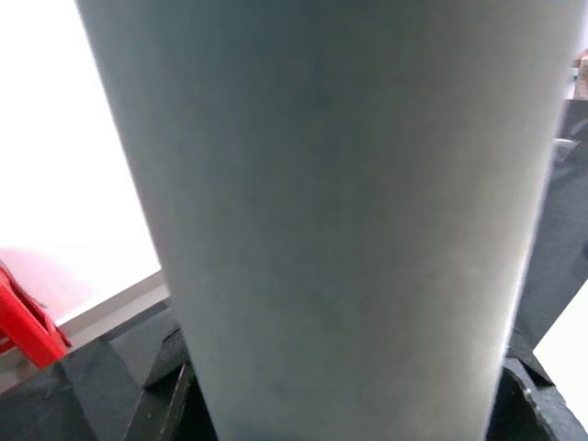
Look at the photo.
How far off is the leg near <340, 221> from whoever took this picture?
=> 0.041 metres.
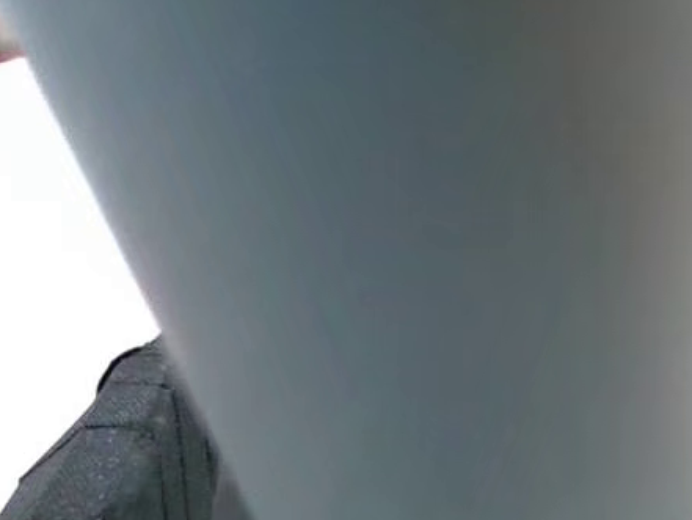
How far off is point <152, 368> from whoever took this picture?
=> 0.075 metres.
